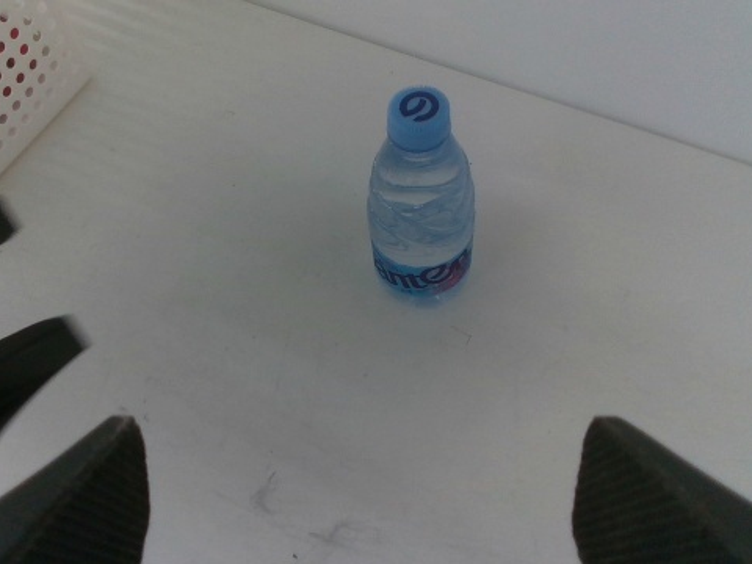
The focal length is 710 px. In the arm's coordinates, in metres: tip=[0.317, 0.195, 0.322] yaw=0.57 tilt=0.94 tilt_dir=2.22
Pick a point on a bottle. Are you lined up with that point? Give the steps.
Bottle: pixel (422, 195)
Going straight down, the gripper lands: below the picture
Error right in the picture ≈ 0.030 m
Error up in the picture ≈ 0.221 m
Picture right, in the arm's axes = (cos(yaw), sin(yaw)) = (cos(0.57), sin(0.57)) = (0.842, 0.540)
Picture up, in the arm's axes = (-sin(yaw), cos(yaw)) = (-0.540, 0.842)
Move = error right × picture right + error up × picture up = 0.030 × (0.842, 0.540) + 0.221 × (-0.540, 0.842) = (-0.094, 0.202) m
New position = tip + move = (0.317, 0.195) + (-0.094, 0.202) = (0.223, 0.397) m
Distance to move = √((-0.094)² + 0.202²) = 0.223 m
Lined up (within 0.02 m)? 0.223 ≥ 0.02, so no
